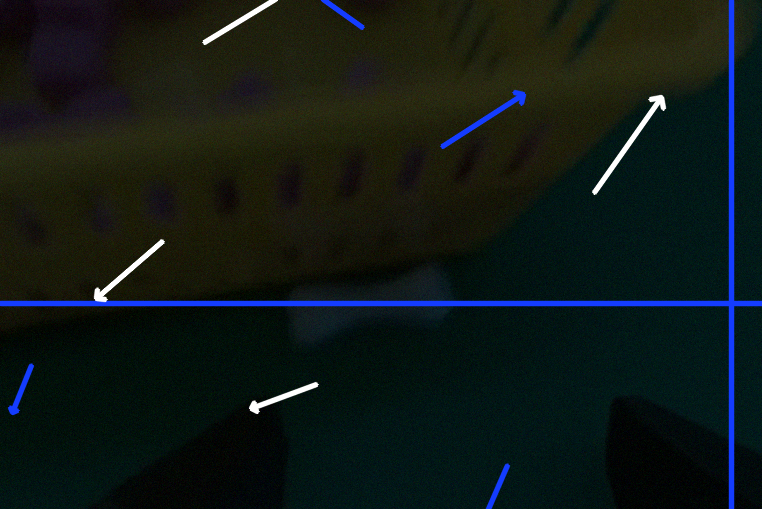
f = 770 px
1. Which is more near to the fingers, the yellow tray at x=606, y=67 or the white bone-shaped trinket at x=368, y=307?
white bone-shaped trinket
